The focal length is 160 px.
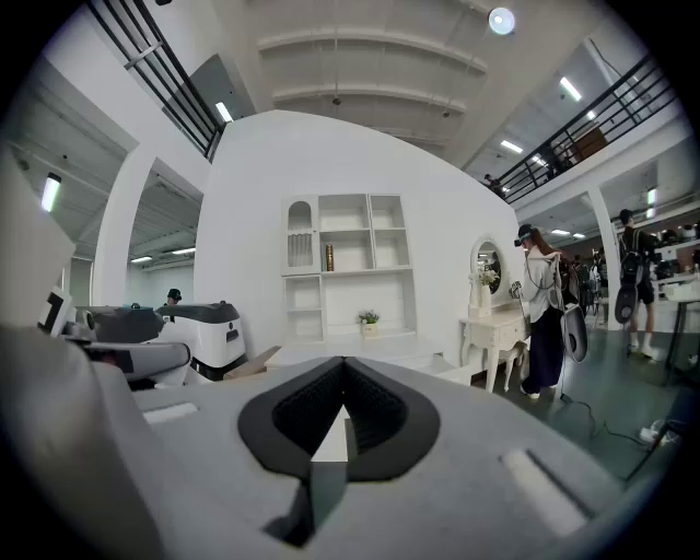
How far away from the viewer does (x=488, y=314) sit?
1310mm

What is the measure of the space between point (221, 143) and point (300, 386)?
2860 mm

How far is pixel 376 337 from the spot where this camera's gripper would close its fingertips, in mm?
1162

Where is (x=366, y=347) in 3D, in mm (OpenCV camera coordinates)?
(115, 438, 987)

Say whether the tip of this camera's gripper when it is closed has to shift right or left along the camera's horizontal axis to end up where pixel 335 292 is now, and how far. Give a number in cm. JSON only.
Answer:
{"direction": "left", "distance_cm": 10.7}

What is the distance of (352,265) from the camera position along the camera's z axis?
56.20 inches

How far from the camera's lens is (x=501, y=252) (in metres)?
1.51

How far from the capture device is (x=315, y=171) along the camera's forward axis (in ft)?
4.89

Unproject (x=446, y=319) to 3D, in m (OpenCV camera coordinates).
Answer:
(0.950, 0.411, 1.438)

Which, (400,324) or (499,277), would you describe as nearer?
(400,324)

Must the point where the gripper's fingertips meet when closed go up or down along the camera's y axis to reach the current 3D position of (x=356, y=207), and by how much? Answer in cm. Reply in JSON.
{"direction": "up", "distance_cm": 69.4}

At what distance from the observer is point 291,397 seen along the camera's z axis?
6.1 centimetres

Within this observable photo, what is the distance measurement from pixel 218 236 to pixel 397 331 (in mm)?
1900

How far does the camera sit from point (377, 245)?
146.2 centimetres

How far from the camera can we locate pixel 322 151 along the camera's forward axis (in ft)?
4.99

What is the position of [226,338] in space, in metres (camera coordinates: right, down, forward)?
(-0.812, 0.408, 0.923)

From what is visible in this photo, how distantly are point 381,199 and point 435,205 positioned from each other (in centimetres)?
68.9

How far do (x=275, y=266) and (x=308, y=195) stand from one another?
2.198 feet

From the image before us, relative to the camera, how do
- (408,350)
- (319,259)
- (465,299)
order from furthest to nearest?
(465,299)
(319,259)
(408,350)

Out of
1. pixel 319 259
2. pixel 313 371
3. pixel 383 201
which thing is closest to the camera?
pixel 313 371

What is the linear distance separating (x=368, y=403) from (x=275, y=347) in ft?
4.64

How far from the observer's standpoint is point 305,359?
32.97 inches

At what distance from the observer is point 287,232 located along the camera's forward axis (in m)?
1.17

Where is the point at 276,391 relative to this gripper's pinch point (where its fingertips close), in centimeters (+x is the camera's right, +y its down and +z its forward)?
(-2.6, -0.1, -4.3)

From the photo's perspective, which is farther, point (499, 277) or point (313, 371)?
point (499, 277)

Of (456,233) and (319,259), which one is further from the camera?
(456,233)

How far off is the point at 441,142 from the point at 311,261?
19.285 feet
